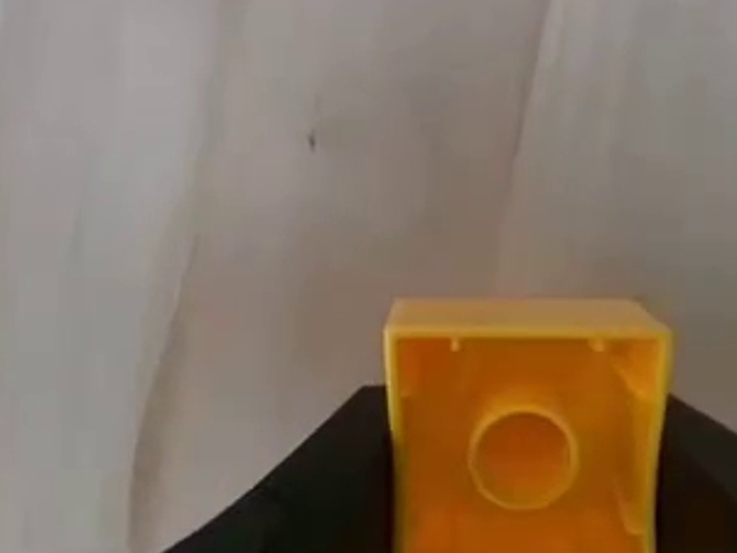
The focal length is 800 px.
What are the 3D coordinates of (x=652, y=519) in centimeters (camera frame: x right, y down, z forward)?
(3.3, 2.8, 8.9)

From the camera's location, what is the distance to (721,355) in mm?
124

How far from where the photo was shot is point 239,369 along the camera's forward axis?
0.432 ft

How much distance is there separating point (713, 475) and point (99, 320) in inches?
3.82

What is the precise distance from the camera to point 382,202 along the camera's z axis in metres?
0.125

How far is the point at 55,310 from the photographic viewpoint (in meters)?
0.133

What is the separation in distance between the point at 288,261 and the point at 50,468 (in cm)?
5.5

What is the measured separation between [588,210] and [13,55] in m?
0.093

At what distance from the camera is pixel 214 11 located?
0.123 m

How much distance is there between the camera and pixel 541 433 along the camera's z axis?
0.320ft

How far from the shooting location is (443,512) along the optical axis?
97mm

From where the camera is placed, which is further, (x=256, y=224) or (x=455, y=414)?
(x=256, y=224)

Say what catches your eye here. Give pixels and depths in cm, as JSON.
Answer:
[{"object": "small yellow block", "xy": [524, 443], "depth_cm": 9.7}]

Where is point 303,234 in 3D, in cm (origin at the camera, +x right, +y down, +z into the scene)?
(-1.0, -0.7, 12.7)

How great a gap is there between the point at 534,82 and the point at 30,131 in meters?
0.079

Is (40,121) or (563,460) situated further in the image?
(40,121)

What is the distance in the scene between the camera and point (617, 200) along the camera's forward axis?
0.400 ft
